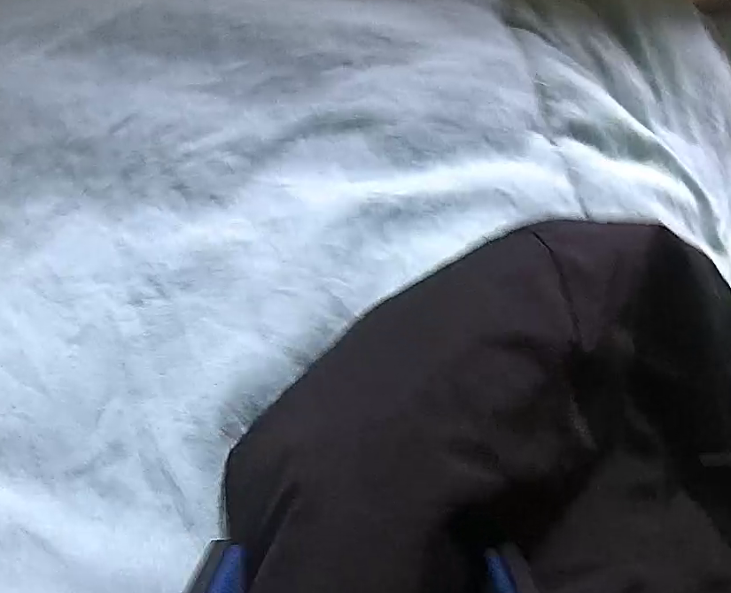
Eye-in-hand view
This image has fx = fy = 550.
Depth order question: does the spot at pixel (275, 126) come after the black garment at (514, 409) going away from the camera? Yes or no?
yes
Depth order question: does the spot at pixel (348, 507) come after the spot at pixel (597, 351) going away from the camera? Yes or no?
no
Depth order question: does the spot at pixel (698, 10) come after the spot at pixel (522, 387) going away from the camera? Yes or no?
yes
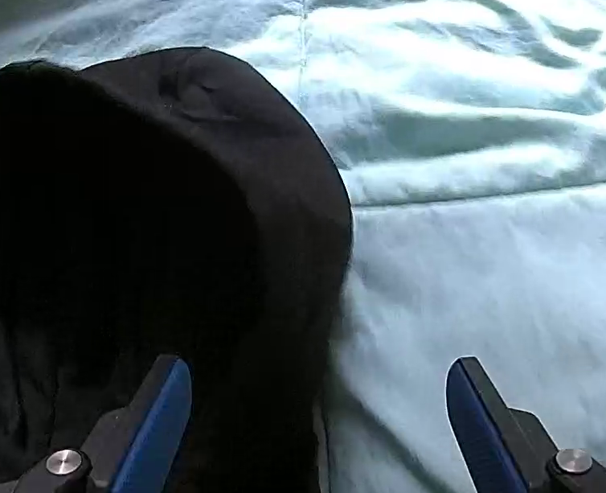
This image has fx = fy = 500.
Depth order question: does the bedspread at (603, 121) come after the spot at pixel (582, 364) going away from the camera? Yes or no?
yes
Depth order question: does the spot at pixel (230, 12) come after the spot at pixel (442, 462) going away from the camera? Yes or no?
yes
